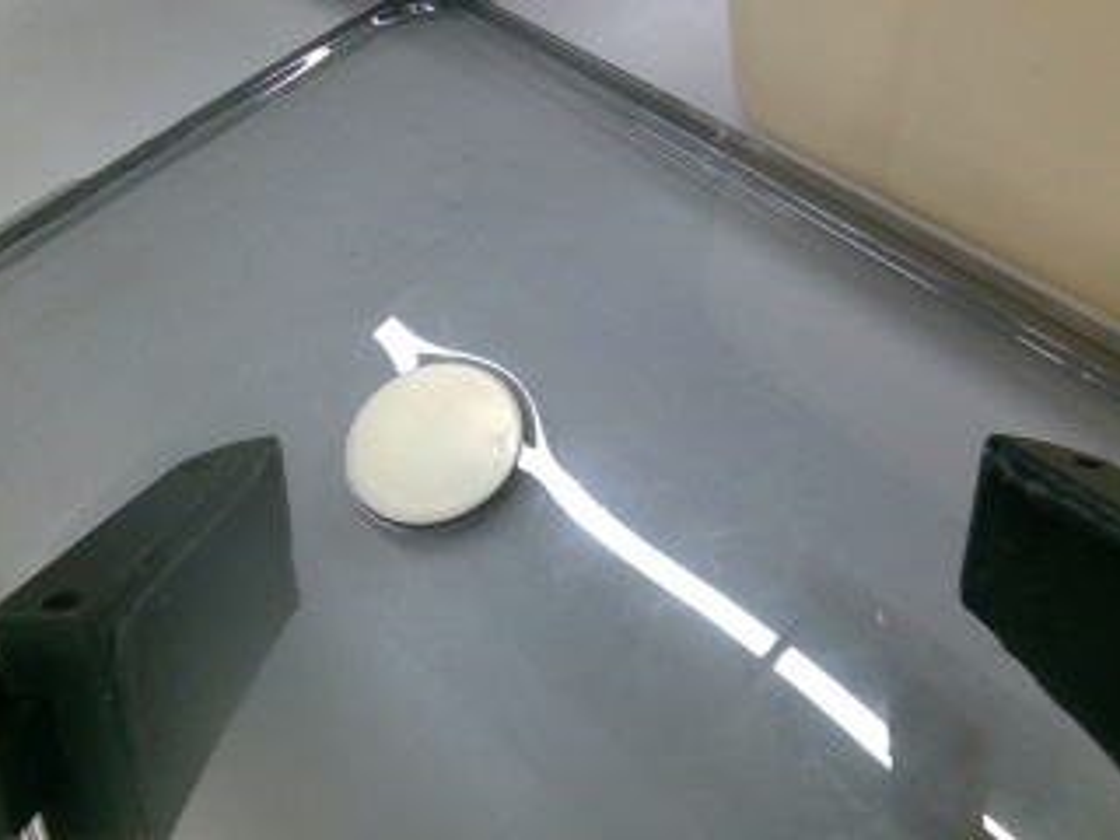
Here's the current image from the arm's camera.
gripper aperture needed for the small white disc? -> roughly 1.4 inches
